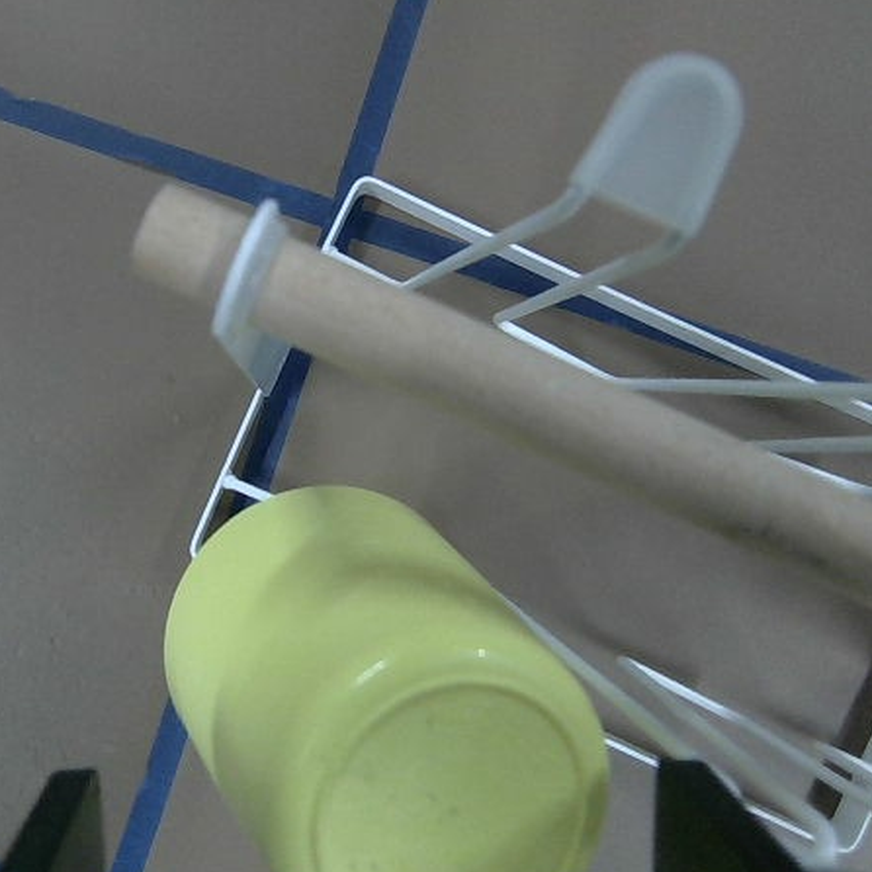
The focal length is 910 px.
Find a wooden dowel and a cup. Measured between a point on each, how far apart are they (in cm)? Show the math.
Wooden dowel: pixel (393, 339), depth ≈ 12.2 cm
Cup: pixel (407, 755), depth ≈ 13.6 cm
Difference in the image plane ≈ 6.0 cm
Depth difference = 13.6 - 12.2 = 1.4 cm
Distance = sqrt(difference in the image plane^2 + depth difference^2) = sqrt(6.0^2 + 1.4^2) = 6.2 cm
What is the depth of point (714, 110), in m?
0.136
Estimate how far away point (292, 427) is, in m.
0.295
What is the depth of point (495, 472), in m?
0.295
